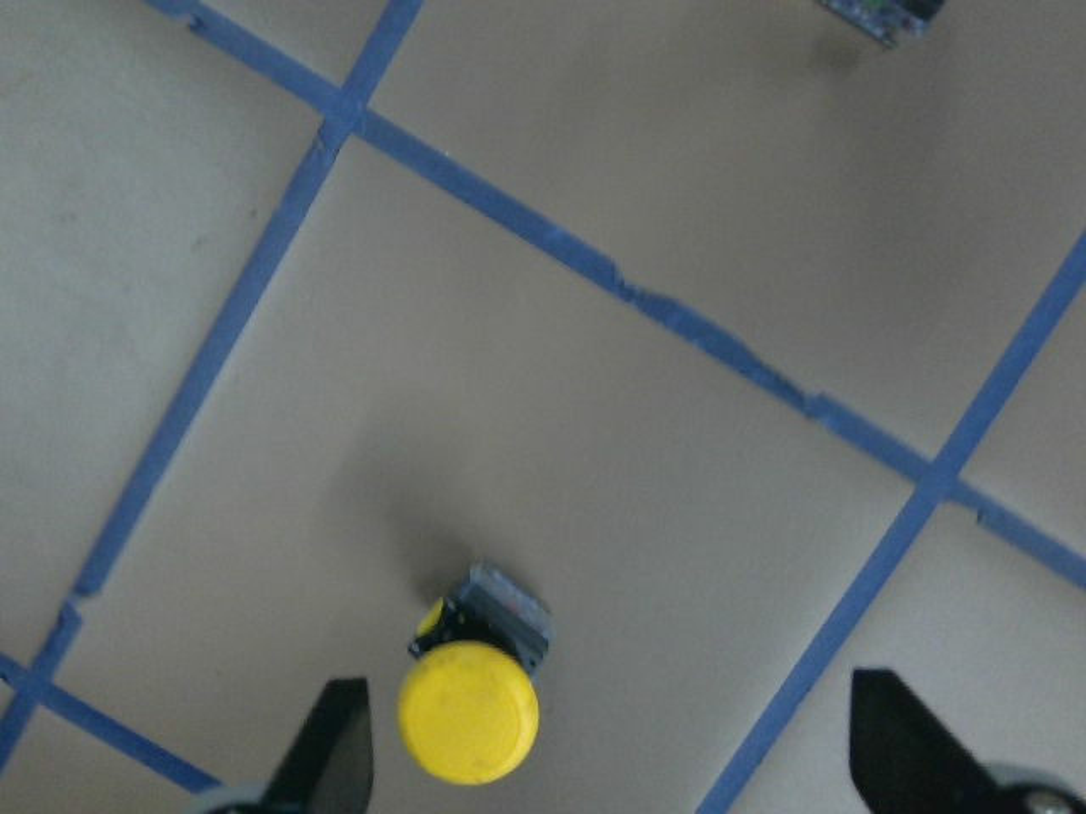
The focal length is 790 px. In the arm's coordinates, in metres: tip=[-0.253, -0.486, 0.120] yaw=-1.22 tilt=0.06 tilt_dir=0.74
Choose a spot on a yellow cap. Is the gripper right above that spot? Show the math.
Yellow cap: pixel (469, 704)
Spot straight below the gripper: (588, 549)
Offset right in the image ≈ -0.035 m
Offset up in the image ≈ -0.029 m
Image right, in the arm's axes = (cos(yaw), sin(yaw)) = (cos(-1.22), sin(-1.22)) = (0.344, -0.939)
Image up, in the arm's axes = (-sin(yaw), cos(yaw)) = (0.939, 0.344)
Move = offset right × image right + offset up × image up = -0.035 × (0.344, -0.939) + (-0.029) × (0.939, 0.344) = (-0.039, 0.023) m
New position = tip + move = (-0.253, -0.486) + (-0.039, 0.023) = (-0.292, -0.463) m
Length of the move = √((-0.039)² + 0.023²) = 0.045 m
Lined up (within 0.02 m)? 0.045 ≥ 0.02, so no
